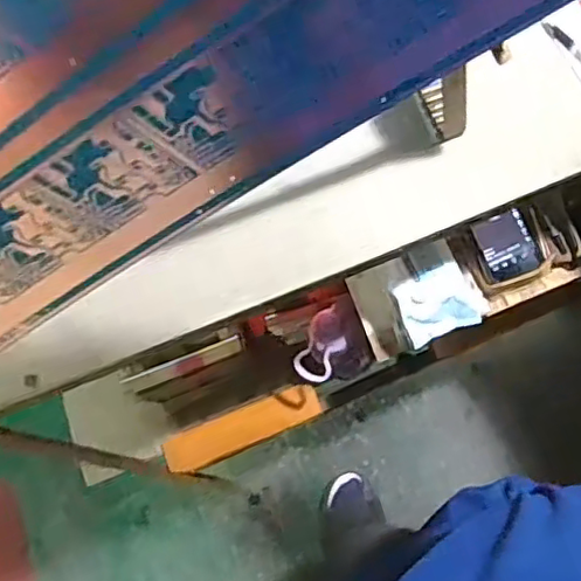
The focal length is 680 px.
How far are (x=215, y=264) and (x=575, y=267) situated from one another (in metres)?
0.481

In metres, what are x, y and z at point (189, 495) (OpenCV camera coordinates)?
(-0.183, 0.399, 1.449)

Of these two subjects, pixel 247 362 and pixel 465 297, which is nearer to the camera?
pixel 465 297

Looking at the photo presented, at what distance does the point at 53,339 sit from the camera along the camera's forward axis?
68.3 centimetres

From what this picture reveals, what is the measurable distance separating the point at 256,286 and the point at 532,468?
93.0cm

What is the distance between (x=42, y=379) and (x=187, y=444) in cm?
46.2

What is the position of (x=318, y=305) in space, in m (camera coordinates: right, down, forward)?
(0.052, 0.022, 1.114)

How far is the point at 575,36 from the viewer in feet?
2.255

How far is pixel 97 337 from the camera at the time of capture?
0.687m

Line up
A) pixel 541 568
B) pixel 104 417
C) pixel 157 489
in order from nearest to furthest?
pixel 541 568 < pixel 104 417 < pixel 157 489

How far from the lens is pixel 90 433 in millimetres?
1225

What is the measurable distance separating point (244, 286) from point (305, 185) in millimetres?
123

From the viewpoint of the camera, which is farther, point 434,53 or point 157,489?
point 157,489

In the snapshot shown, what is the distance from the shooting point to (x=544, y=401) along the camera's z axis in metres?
1.371

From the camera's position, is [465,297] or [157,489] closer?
[465,297]

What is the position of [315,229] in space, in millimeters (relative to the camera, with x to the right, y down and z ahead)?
(29, -64, 718)

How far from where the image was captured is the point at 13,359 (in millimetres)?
718

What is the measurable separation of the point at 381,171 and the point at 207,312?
225mm

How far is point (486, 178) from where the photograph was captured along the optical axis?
0.690 metres

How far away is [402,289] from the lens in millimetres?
808

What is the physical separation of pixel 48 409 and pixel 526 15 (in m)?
1.154

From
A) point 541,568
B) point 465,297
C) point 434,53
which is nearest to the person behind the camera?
point 434,53

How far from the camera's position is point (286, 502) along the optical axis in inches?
55.93
